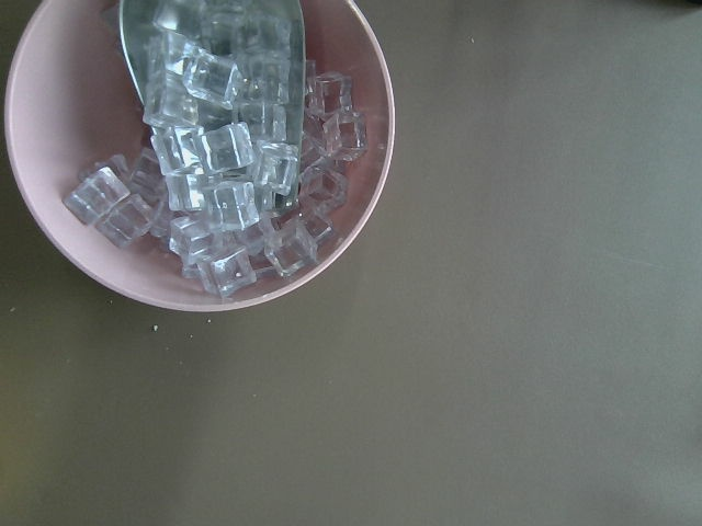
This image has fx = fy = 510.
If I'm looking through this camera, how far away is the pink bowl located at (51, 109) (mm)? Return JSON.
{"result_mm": 281}

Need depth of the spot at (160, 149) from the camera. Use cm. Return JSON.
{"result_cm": 27.3}

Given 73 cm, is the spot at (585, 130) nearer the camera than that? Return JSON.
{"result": true}

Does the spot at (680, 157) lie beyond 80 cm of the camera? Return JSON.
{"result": false}

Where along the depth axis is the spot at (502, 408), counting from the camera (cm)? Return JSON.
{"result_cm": 36.9}

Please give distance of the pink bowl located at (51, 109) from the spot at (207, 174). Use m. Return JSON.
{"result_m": 0.098}

